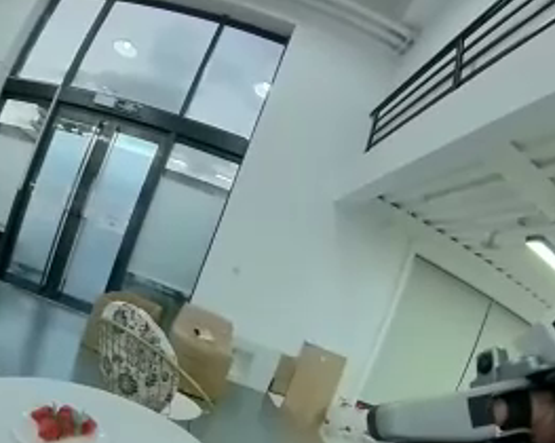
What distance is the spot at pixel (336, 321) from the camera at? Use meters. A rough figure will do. Approx. 3.8 m
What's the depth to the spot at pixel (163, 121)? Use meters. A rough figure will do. Approx. 4.0 m
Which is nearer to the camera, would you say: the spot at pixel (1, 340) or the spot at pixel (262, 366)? The spot at pixel (1, 340)
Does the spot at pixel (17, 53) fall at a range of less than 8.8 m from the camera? Yes
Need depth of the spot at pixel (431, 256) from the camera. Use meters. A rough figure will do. Approx. 4.3 m
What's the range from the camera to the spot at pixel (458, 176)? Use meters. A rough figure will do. Approx. 2.8 m
